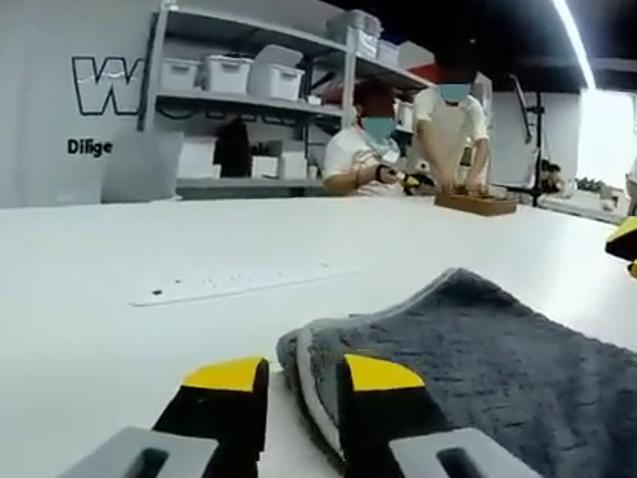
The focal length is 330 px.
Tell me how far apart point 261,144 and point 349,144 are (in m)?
1.442

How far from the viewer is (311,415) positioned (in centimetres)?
17.5

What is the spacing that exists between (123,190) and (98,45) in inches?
54.35

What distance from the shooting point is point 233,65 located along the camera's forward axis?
1.824 metres

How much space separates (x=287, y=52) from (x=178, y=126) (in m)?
1.039

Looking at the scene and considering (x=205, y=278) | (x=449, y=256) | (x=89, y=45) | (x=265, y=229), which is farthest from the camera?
(x=89, y=45)

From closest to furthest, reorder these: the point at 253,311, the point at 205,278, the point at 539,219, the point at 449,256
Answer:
the point at 253,311
the point at 205,278
the point at 449,256
the point at 539,219

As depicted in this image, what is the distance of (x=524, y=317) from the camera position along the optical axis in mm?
266

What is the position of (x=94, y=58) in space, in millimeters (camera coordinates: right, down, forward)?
(-1685, -1331, 1723)

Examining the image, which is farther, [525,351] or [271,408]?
[525,351]

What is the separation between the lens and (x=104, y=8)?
1.615 metres

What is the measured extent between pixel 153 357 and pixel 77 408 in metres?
0.077

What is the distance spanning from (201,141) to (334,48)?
1288mm

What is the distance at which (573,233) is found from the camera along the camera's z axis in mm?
855

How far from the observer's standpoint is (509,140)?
15.196 feet

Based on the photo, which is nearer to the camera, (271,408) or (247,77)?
(271,408)

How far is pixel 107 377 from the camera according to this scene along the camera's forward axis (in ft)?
0.563

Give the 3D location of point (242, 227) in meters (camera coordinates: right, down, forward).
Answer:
(-0.148, -0.022, 0.621)

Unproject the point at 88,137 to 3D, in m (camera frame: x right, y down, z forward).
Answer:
(-1.726, -0.737, 1.892)

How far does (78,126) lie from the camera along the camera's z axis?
1.815m

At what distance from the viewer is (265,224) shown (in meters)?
0.659

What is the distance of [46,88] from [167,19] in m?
1.066

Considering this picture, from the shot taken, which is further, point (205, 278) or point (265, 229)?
point (265, 229)
